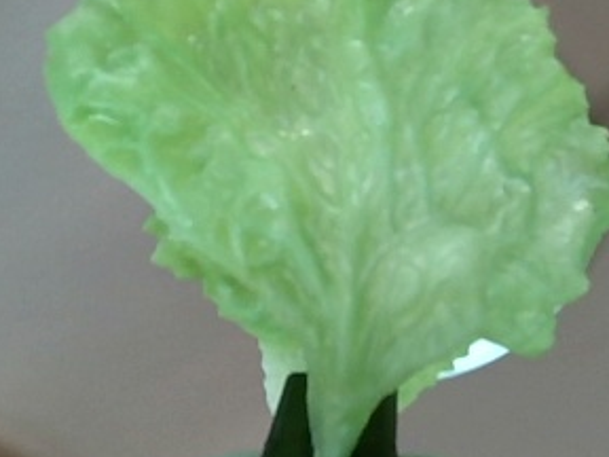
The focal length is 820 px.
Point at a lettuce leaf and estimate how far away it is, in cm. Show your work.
Pixel: (358, 140)
Opposite edges: (186, 278), (555, 59)
Size in the image = √((555 − 186)² + (278 − 59)²) = 429 px
True size ≈ 8.0 cm
Depth = focal length × true size ÷ size in the image = 820 × 8.0 ÷ 429 = 15.3 cm
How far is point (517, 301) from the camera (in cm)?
15.4
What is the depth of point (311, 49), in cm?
14.6
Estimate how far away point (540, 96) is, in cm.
15.2
